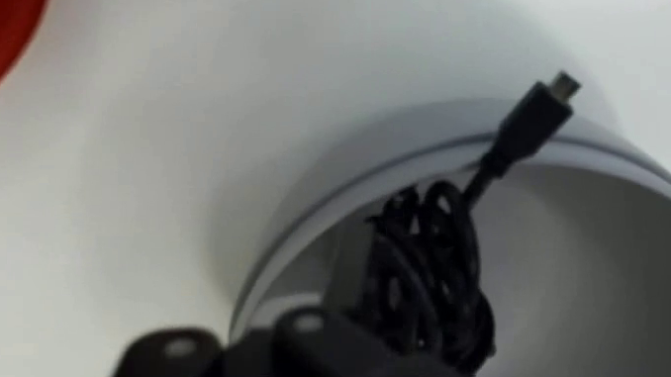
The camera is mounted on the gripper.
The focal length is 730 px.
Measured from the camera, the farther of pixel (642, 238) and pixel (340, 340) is pixel (642, 238).
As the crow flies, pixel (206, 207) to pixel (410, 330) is 121 mm.
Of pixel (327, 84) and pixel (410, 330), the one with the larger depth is pixel (327, 84).
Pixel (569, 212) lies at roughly 269 mm from the camera.
